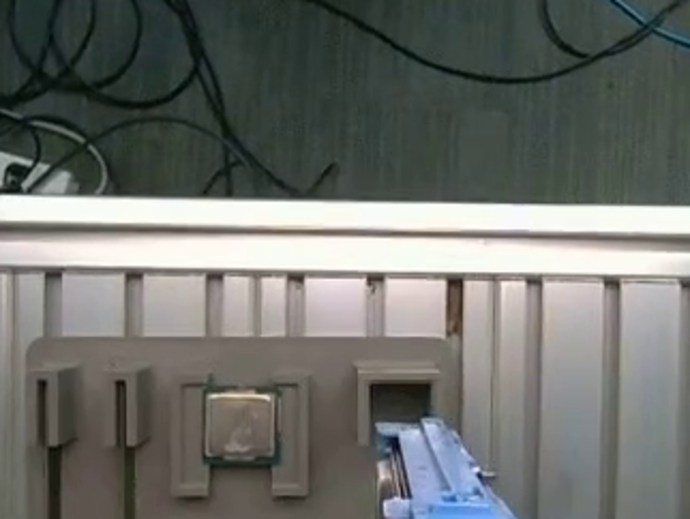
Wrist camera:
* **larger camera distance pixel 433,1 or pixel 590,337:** pixel 433,1
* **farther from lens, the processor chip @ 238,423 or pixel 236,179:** pixel 236,179
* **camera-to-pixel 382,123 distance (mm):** 1259
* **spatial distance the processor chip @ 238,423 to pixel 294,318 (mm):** 59
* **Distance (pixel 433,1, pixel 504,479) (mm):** 987
